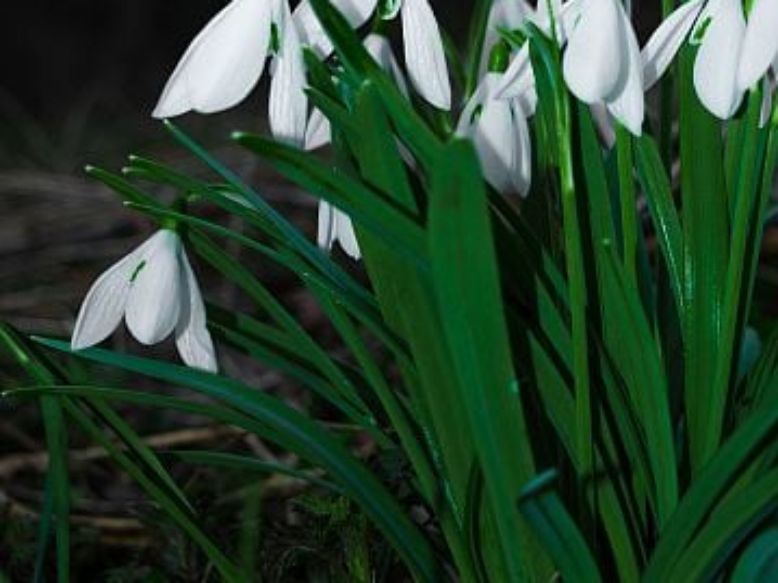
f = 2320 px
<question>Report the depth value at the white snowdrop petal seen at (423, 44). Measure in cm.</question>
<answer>37.8 cm</answer>
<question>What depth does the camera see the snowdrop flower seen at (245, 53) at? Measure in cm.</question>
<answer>36.8 cm</answer>
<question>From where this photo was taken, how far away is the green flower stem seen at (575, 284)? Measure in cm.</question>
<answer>36.4 cm</answer>
